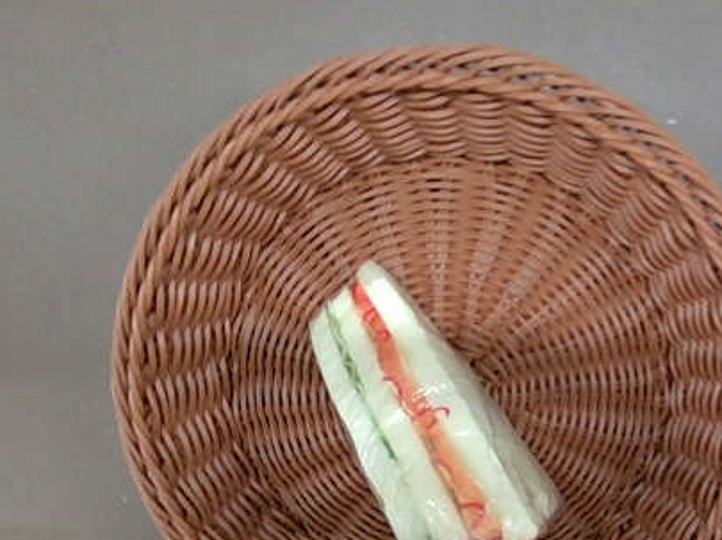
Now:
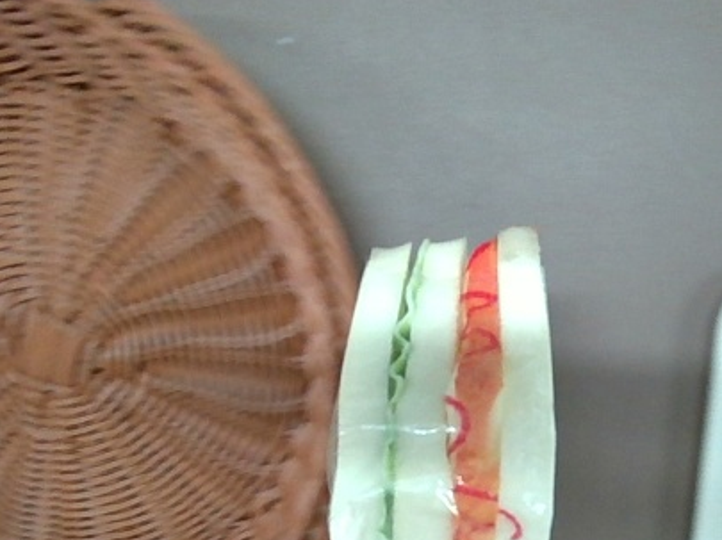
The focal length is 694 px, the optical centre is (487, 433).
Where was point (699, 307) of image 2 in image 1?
out of view
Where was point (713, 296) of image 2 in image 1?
out of view
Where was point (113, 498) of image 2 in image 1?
hidden
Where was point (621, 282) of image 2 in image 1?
out of view
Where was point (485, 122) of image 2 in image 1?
out of view
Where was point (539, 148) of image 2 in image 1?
out of view
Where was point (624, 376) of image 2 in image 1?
out of view
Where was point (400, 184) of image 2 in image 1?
out of view
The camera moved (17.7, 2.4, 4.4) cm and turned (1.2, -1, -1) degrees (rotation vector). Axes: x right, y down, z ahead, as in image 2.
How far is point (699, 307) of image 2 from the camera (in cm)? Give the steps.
Same point in image 1: out of view, so can't triangulate
Estimated depth ~ 30.6 cm
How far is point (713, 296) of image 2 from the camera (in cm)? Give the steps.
Same point in image 1: out of view, so can't triangulate
Estimated depth ~ 30.5 cm
